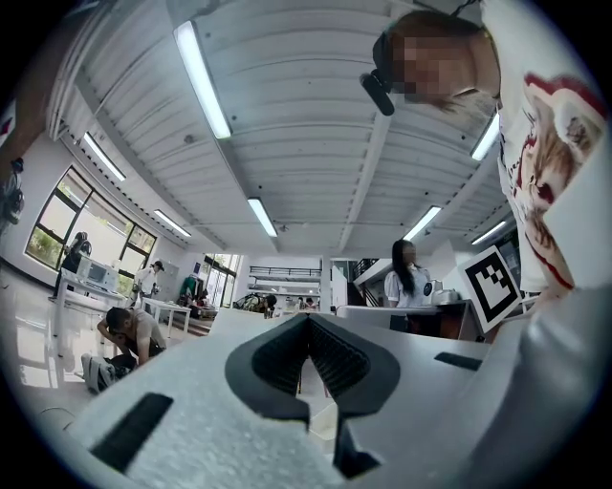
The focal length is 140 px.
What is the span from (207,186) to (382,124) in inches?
112.94

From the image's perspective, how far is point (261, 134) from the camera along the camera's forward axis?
1521 millimetres

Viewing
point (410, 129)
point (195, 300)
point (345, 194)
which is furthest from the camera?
point (195, 300)

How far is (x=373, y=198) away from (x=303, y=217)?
4.798 feet

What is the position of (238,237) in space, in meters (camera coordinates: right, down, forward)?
(-1.952, -0.176, 4.008)

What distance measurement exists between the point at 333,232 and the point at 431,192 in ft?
7.648

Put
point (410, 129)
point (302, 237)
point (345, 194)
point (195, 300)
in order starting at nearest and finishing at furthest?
point (410, 129)
point (345, 194)
point (302, 237)
point (195, 300)

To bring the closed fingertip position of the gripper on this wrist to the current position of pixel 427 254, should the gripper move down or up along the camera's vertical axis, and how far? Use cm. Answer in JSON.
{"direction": "down", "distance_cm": 33.6}

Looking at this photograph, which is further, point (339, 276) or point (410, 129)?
point (339, 276)

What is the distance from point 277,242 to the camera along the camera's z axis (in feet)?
13.764

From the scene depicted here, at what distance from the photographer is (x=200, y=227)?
344.4cm

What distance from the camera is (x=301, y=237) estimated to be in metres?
3.897

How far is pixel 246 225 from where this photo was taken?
3.469 meters

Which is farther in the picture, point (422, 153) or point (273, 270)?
point (273, 270)

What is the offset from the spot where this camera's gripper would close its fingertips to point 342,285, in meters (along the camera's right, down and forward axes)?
(1.582, 1.718, 5.733)

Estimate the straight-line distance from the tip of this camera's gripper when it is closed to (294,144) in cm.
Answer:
206.1

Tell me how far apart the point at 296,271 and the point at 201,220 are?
323.6 cm

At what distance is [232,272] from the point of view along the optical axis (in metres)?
5.210

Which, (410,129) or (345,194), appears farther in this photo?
(345,194)

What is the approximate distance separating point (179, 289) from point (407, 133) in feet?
23.391

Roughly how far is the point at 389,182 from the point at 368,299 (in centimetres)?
488.9

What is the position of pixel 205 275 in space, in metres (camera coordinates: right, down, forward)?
(-3.911, 1.267, 4.916)

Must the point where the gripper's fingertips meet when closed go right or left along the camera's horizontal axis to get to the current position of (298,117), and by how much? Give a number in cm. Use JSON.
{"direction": "left", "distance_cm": 8.0}

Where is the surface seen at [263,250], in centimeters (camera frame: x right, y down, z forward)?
(-133.9, 23.9, 452.4)

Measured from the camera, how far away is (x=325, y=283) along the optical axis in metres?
3.897

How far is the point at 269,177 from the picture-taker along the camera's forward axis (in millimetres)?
2158

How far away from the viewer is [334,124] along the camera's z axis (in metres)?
1.399
